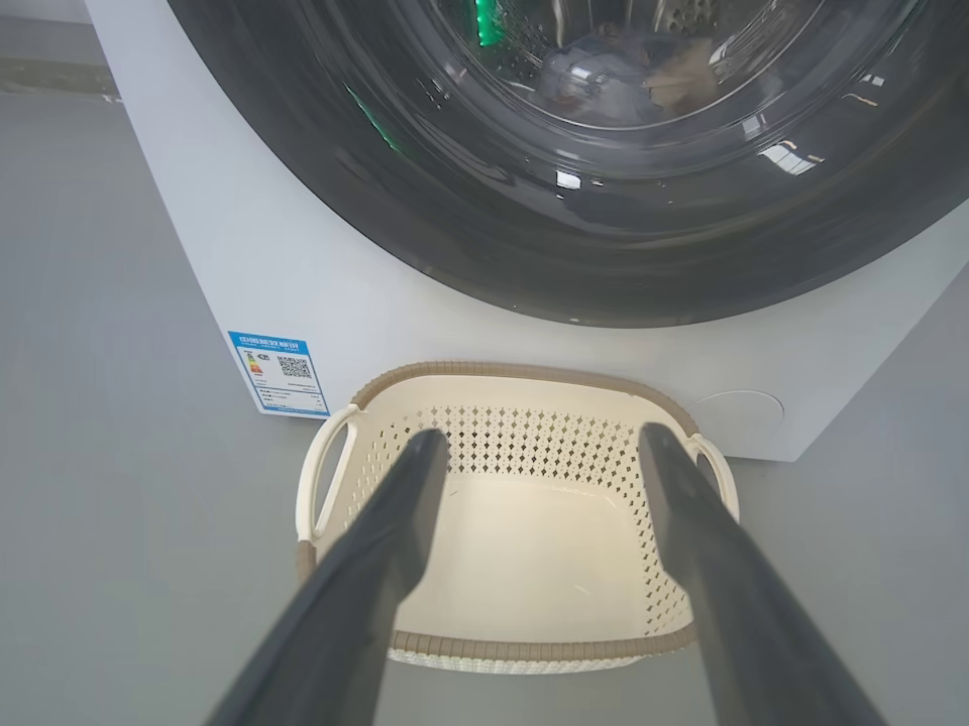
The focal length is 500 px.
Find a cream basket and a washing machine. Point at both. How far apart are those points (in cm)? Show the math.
Cream basket: at (545, 596), depth ~ 42.3 cm
Washing machine: at (537, 218), depth ~ 30.2 cm
Offset in the image plane ~ 29.2 cm
Depth offset = 42.3 - 30.2 = 12.1 cm
Distance = sqrt(offset in the image plane**2 + depth offset**2) = sqrt(29.2**2 + 12.1**2) = 31.6 cm
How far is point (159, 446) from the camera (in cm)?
46.7
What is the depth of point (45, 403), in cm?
47.5
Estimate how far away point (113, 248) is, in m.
0.620
